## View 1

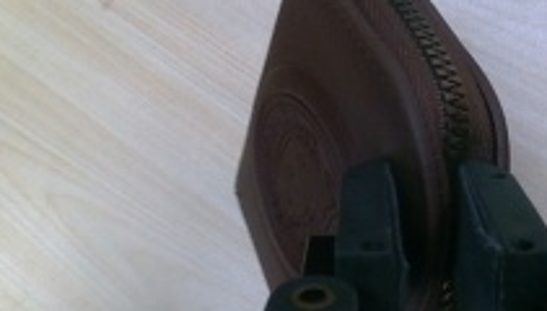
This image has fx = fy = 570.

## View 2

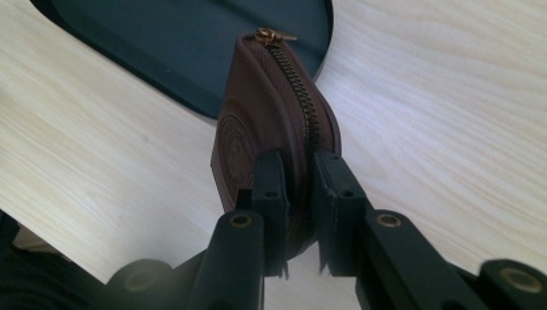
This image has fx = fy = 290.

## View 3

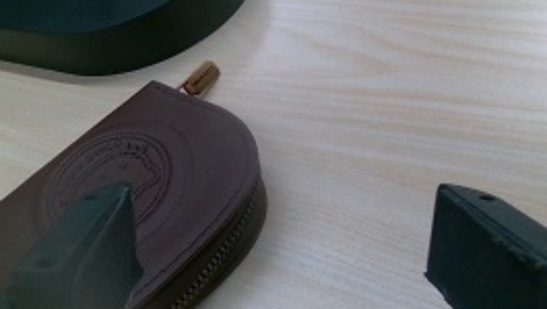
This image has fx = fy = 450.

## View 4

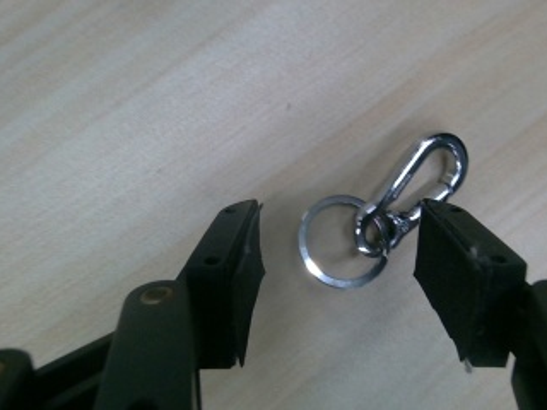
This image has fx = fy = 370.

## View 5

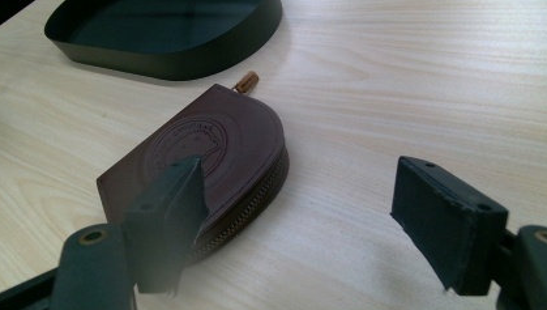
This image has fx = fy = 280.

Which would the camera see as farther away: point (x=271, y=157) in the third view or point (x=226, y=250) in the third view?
point (x=271, y=157) in the third view
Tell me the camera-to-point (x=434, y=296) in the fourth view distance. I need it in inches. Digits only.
3.5
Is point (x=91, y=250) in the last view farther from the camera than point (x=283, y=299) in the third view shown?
no
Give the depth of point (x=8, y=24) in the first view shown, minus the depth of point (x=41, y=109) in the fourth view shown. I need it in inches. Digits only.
5.4
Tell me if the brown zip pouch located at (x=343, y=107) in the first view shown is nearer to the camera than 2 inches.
no
